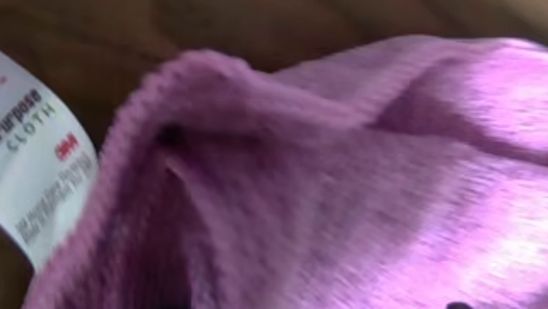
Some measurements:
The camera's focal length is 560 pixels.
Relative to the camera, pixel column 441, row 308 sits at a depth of 14 centimetres.
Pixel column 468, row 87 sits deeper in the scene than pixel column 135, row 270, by 3 centimetres.
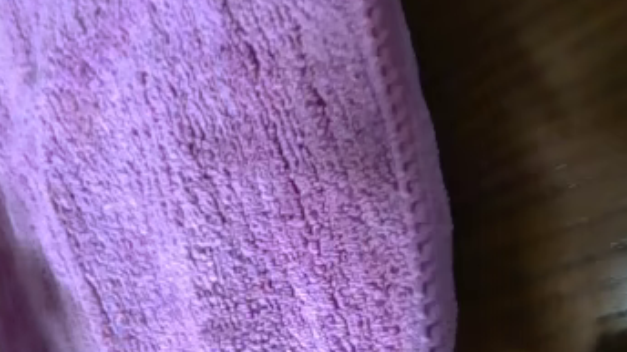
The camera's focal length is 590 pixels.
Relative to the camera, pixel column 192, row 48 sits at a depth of 14 centimetres.
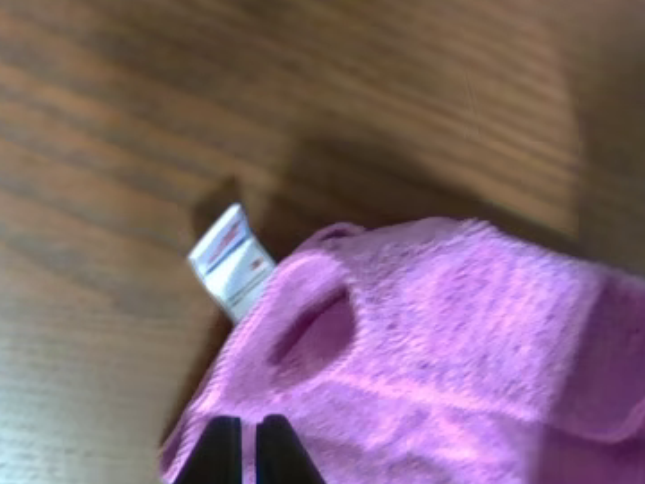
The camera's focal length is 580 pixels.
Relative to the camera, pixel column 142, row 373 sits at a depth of 18 centimetres.
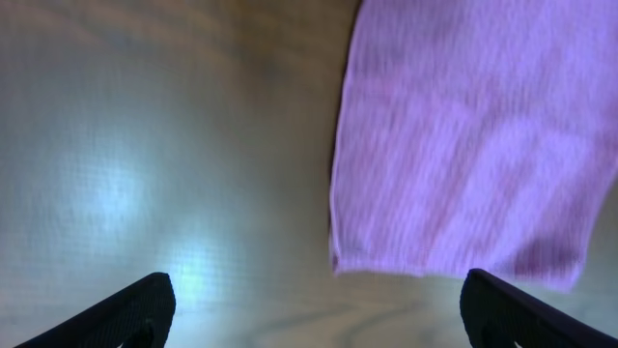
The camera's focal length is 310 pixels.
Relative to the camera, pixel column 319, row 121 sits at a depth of 22 centimetres.
